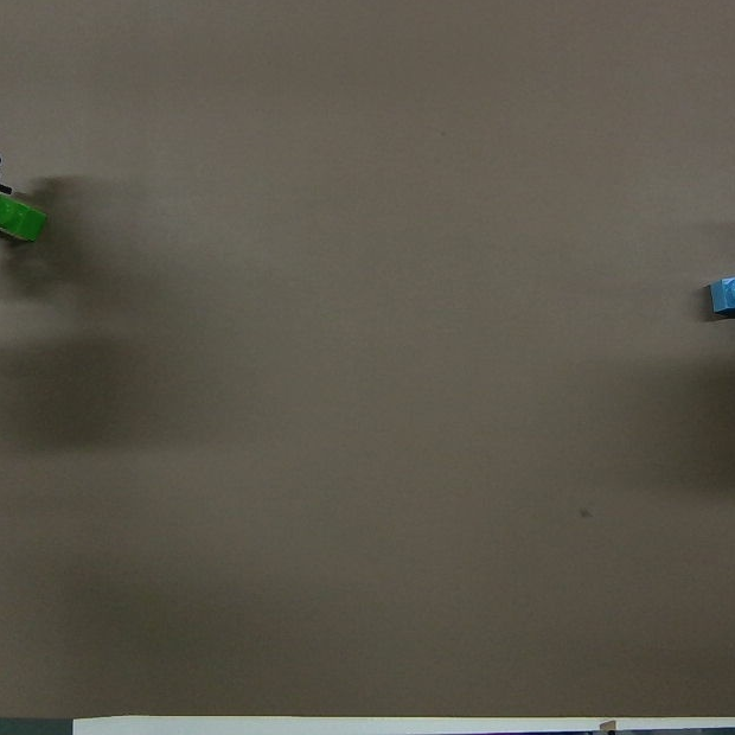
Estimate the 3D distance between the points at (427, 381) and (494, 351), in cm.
7.7
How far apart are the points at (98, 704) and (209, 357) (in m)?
0.360
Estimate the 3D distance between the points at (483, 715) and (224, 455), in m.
0.370
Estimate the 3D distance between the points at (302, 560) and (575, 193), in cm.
47.9
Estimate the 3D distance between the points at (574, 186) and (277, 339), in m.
0.356
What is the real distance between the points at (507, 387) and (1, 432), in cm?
52.7
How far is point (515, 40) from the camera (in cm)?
88.9
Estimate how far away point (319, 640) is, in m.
0.817
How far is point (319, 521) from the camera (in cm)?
83.5
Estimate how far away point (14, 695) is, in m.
0.808
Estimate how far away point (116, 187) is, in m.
0.875
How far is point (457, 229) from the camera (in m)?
0.872
